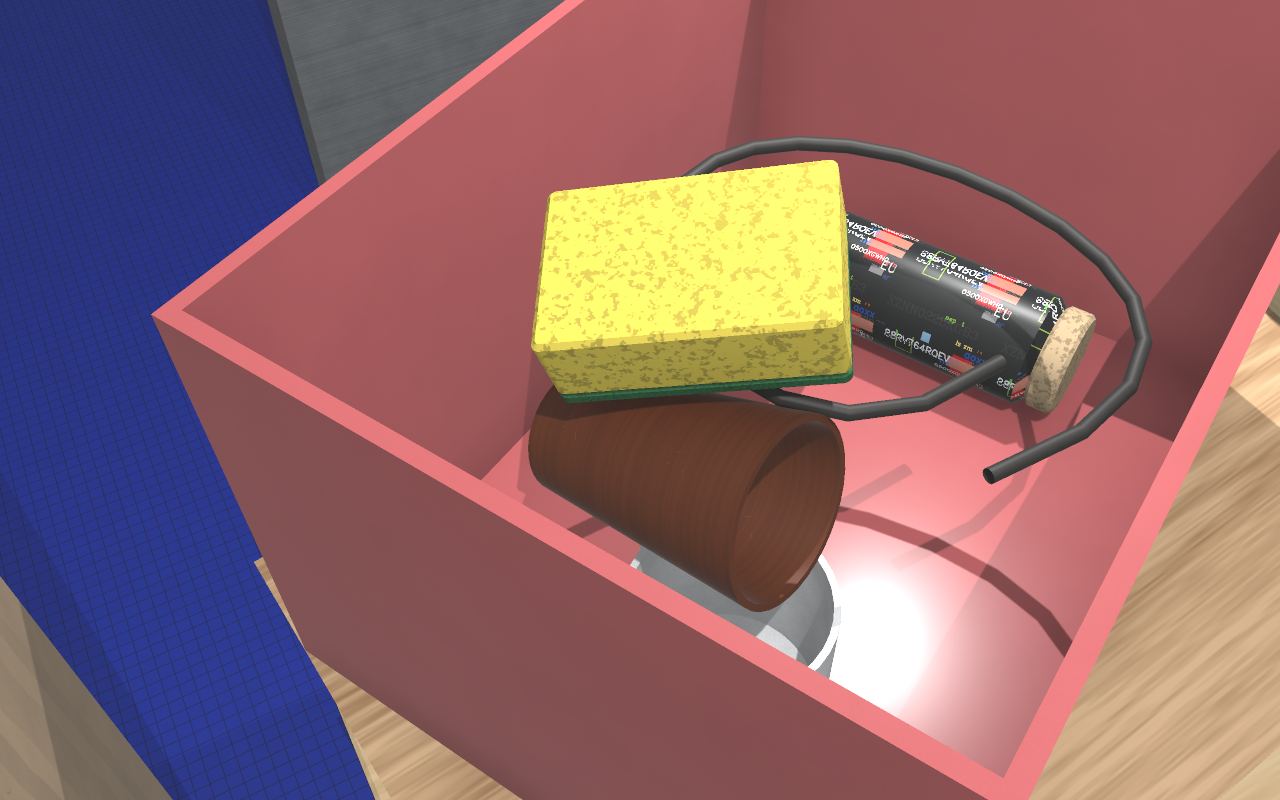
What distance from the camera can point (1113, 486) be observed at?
0.608 m

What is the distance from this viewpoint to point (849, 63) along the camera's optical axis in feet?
2.154

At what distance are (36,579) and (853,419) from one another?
1411 millimetres

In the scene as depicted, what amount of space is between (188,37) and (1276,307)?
7.226 ft

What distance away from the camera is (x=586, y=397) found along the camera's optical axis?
0.450 m

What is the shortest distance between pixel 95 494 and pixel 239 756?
46.9 centimetres

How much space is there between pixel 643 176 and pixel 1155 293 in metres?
0.278

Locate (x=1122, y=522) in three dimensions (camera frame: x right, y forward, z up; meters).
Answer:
(0.238, 0.593, -0.060)

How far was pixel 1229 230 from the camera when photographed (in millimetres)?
590

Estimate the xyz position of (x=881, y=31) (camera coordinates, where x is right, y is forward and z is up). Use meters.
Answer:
(0.127, 0.632, 0.193)

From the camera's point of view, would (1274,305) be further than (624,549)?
Yes

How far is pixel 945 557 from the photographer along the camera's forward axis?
582 millimetres

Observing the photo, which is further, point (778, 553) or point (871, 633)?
point (871, 633)

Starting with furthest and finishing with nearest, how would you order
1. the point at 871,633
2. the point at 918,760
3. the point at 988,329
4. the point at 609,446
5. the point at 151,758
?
the point at 151,758
the point at 988,329
the point at 871,633
the point at 609,446
the point at 918,760

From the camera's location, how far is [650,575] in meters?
0.506

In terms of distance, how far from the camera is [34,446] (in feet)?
5.548

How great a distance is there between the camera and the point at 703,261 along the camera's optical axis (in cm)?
42.2

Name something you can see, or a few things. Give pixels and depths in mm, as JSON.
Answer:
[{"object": "sponge", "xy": [696, 285], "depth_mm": 417}, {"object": "cup", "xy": [701, 483], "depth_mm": 426}]
